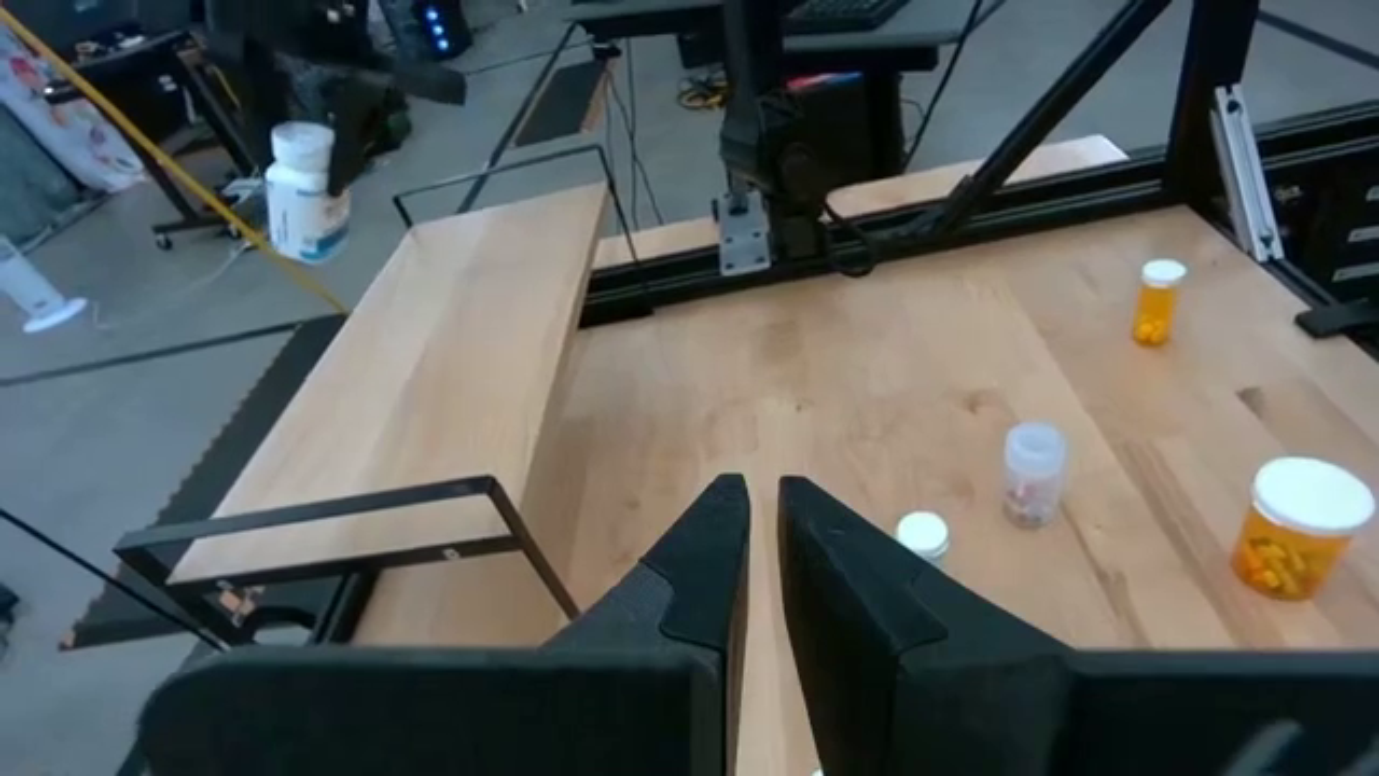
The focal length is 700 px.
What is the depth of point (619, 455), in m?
0.569
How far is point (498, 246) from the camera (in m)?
0.576
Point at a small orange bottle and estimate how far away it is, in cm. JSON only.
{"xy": [1160, 276], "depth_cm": 48.7}
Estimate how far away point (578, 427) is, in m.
0.609
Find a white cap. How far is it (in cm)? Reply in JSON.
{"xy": [1315, 499], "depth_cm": 33.0}
